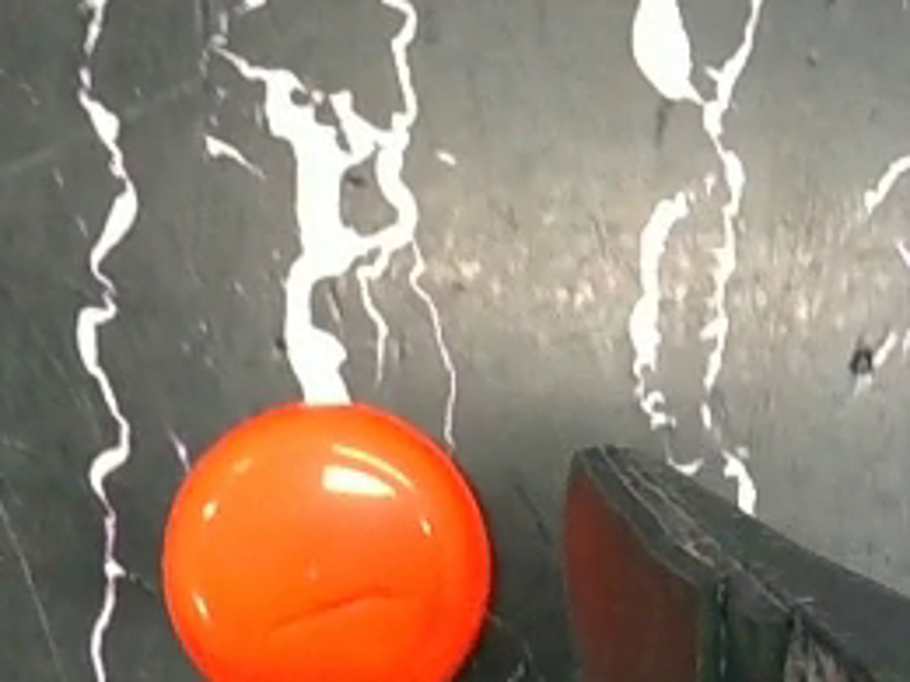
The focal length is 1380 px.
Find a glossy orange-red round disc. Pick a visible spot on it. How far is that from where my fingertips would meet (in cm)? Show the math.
Where the fingertips would meet: at (210, 472), depth ≈ 14.9 cm
Glossy orange-red round disc: at (327, 564), depth ≈ 19.9 cm
Forward = object depth - fingertip depth = 19.9 - 14.9 = 5.0 cm
Right of the fingertips ≈ 1.4 cm
Down from the fingertips ≈ 1.9 cm
Distance = √(forward² + right² + down²) = √(5.0² + 1.4² + 1.9²) = 5.5 cm
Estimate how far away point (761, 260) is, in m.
0.212
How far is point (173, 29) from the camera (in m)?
0.232
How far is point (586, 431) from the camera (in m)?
0.215
